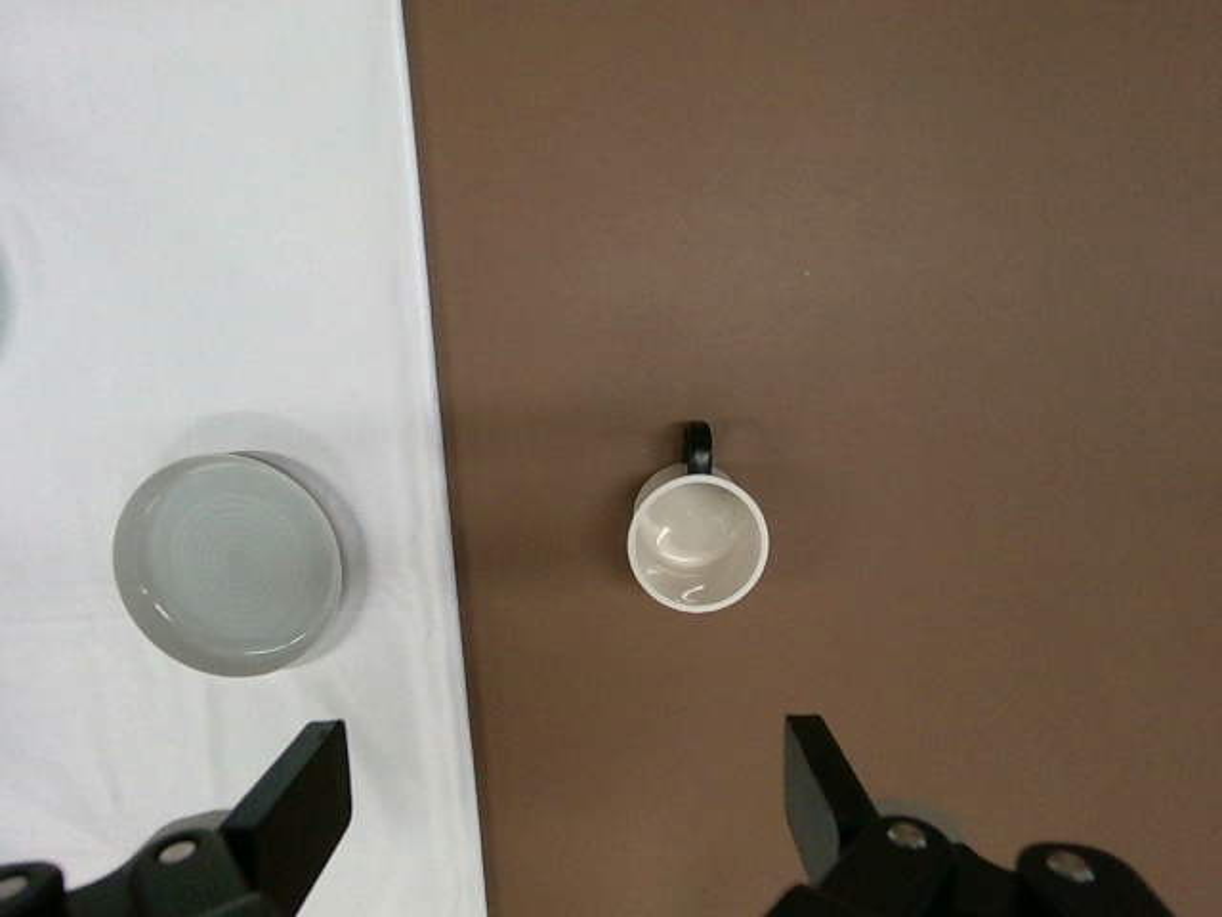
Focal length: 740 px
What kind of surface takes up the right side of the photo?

A plain brown surface

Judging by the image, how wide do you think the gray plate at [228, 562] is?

18.8 cm

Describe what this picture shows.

A robot gripper is above a gray plate on a white cloth and a white mug with a black handle on a brown surface.

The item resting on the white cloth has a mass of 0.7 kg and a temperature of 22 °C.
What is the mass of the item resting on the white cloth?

Its mass is 0.7 kg.

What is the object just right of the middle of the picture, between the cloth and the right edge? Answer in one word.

Mug

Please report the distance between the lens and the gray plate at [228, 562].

59.6 cm

